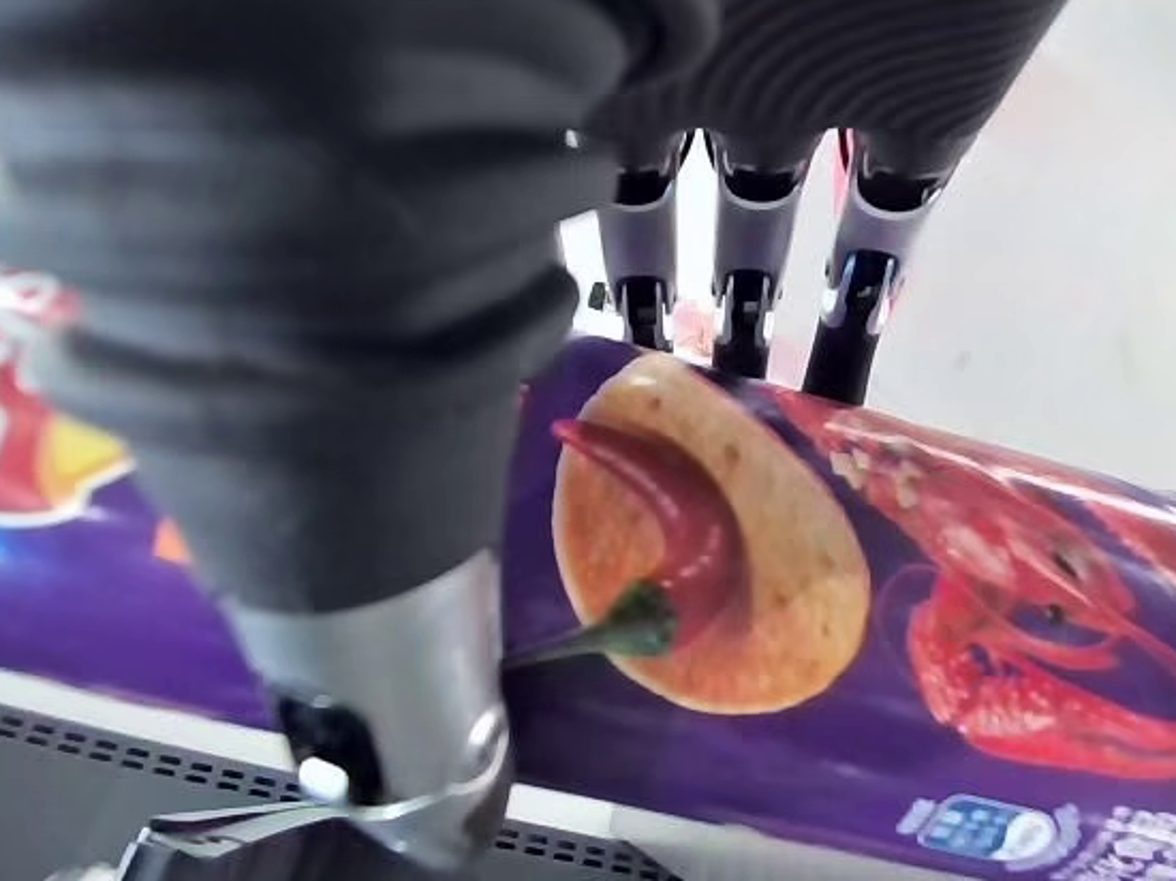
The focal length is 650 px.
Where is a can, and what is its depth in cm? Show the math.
Pixel: (1063, 689)
Edge pixels: (874, 855), (968, 440)
Apparent size = √((968 − 874)² + (855 − 440)²) = 426 px
True size ≈ 6.6 cm
Distance = focal length × true size ÷ apparent size = 650 × 6.6 ÷ 426 = 10.1 cm
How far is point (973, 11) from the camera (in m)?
0.064
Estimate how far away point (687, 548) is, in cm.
9.2
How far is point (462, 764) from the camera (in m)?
0.074
